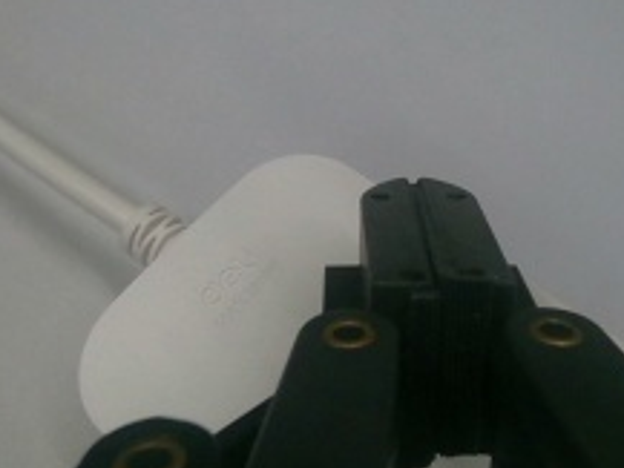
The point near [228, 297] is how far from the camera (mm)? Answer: Around 116 millimeters.
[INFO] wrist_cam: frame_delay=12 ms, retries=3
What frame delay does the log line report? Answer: 12 ms
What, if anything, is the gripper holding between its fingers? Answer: The gripper's fingers are closed together with nothing held between them.
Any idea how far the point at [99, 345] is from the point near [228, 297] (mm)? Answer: Around 24 millimeters.
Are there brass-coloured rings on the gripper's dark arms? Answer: Yes, there are.
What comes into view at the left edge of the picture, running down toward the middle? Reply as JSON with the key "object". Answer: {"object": "white cord"}
